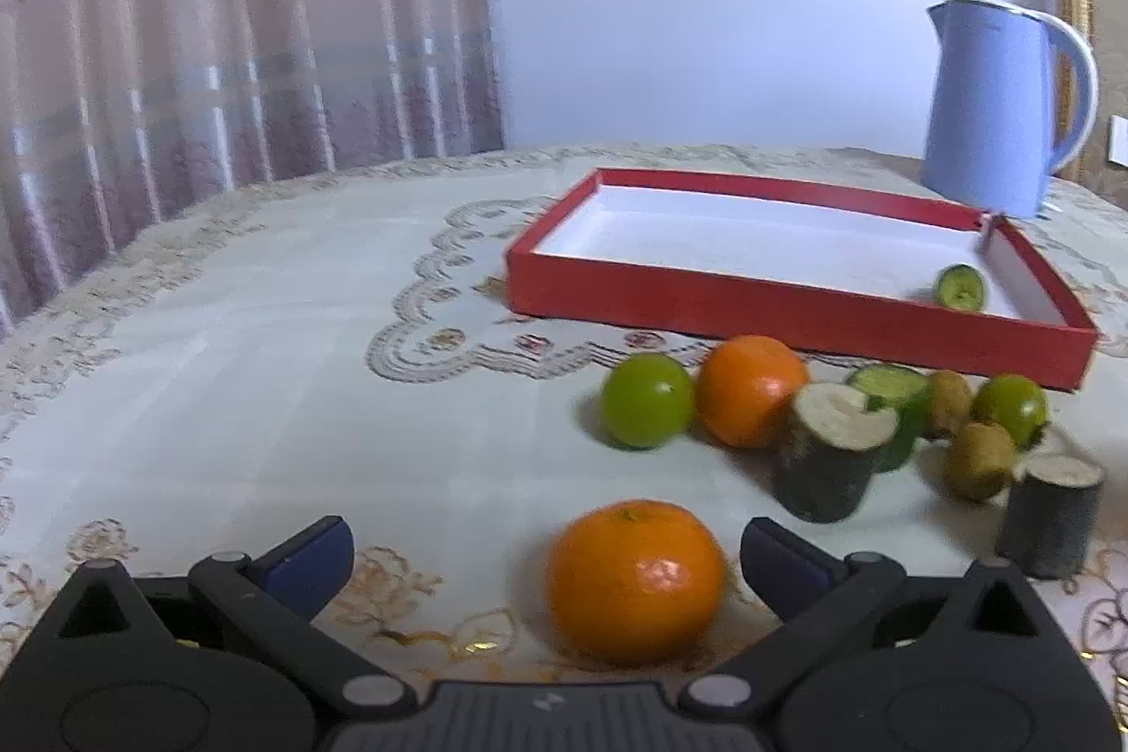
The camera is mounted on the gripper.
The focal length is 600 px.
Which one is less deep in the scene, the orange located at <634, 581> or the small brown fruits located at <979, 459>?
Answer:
orange
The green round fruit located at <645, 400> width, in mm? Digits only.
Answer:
33
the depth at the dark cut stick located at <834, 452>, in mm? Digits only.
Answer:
159
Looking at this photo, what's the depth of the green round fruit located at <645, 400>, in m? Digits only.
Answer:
0.20
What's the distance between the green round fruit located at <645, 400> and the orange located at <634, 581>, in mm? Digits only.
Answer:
84
